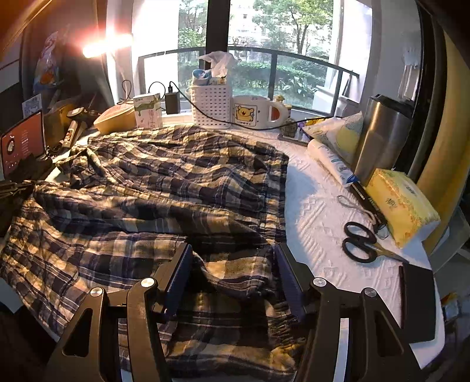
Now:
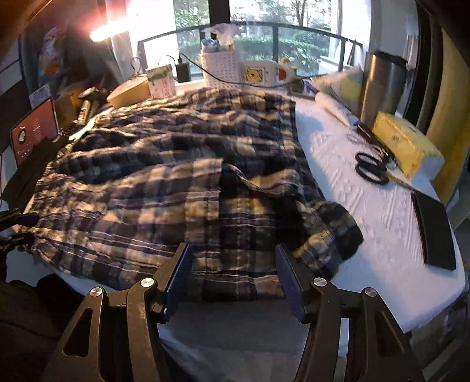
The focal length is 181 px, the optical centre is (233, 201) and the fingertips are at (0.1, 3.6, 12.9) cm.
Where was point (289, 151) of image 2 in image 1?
[269, 231]
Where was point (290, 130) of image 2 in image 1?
[277, 199]
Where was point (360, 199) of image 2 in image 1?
[342, 284]
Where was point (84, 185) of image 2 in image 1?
[57, 231]
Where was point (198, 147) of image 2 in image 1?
[163, 218]
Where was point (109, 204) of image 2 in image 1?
[79, 271]
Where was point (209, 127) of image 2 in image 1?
[187, 187]
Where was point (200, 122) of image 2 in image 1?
[182, 175]
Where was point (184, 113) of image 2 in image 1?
[169, 160]
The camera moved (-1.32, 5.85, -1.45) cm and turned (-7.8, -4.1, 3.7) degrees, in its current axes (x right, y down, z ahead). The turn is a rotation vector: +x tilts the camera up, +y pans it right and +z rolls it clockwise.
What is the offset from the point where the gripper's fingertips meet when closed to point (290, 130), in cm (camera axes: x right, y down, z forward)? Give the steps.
Same point in image 1: (277, 199)
Lens distortion: too large to triangulate
Depth by eye ≈ 21.9 cm
Right of the camera ≈ 7.5 cm
Down from the camera ≈ -9.3 cm
Offset = (right, down, depth) - fingertips = (7.5, -9.3, 21.9) - (0.1, 3.6, 12.9) = (7.4, -12.9, 9.0) cm
Is that point where the fingertips would close? no
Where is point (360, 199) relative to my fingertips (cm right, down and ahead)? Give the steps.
Same point in image 1: (342, 284)
Lens distortion: too large to triangulate
Depth by eye ≈ 15.6 cm
Right of the camera ≈ 13.4 cm
Down from the camera ≈ -0.1 cm
Offset = (right, down, depth) - fingertips = (13.4, -0.1, 15.6) - (0.1, 3.6, 12.9) = (13.3, -3.7, 2.7) cm
Is that point where the fingertips would close? no
